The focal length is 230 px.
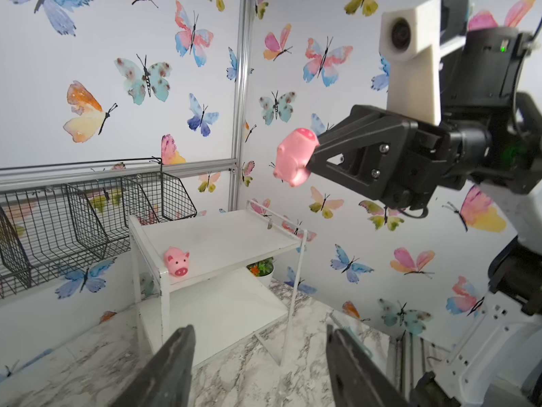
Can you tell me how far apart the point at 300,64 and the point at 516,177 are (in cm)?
66.2

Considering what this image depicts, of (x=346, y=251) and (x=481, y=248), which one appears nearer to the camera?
(x=481, y=248)

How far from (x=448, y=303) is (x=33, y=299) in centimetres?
107.1

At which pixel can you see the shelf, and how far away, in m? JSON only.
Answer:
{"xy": [223, 239], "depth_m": 0.432}

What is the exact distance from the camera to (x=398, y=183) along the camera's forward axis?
184mm

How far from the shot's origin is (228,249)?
0.404 meters

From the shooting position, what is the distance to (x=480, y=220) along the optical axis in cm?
62.0

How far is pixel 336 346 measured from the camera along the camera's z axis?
8.0 centimetres

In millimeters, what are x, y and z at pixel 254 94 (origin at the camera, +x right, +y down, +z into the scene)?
(-61, -373, 840)

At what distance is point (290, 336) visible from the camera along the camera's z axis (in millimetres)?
673

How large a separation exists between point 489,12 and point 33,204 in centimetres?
101.3

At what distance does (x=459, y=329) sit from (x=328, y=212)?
492 mm

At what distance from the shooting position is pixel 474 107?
0.209 m

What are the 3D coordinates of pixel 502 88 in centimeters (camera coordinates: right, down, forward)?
(18.6, -8.7, 19.5)

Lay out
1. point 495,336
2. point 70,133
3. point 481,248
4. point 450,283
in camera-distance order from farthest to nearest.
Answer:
point 450,283 > point 481,248 > point 70,133 > point 495,336

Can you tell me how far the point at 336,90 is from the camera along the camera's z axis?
707mm

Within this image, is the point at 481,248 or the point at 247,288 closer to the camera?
the point at 247,288

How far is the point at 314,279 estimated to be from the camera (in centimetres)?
90.4
